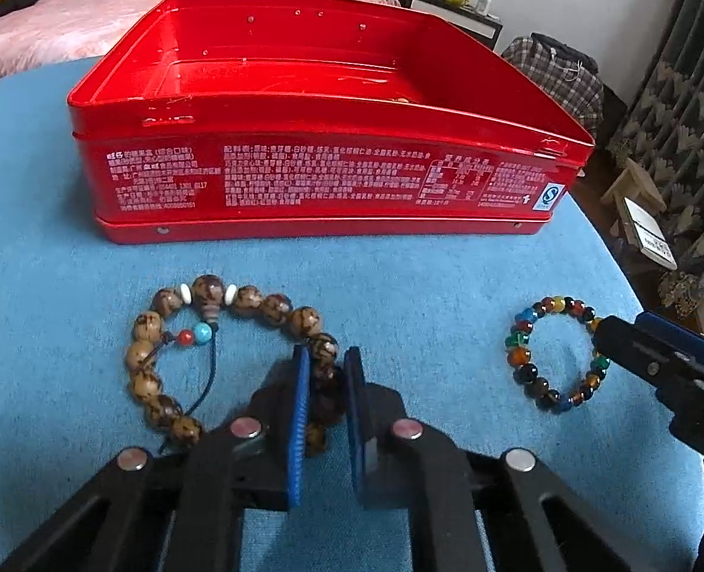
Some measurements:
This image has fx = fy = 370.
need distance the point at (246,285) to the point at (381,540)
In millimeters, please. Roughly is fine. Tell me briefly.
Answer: Roughly 104 mm in a straight line.
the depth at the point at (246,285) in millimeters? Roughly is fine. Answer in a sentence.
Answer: The camera is 138 mm from the point at (246,285).
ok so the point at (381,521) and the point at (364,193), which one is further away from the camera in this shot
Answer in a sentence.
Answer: The point at (364,193) is the more distant one.
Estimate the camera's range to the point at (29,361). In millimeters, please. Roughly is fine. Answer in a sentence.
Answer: I'd estimate 95 mm.
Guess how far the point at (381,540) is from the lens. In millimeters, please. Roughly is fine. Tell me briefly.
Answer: Somewhere near 93 mm.
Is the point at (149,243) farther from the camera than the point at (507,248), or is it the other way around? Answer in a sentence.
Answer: My answer is the point at (507,248).
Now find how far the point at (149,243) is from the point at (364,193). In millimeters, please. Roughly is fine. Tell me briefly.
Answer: Roughly 93 mm in a straight line.
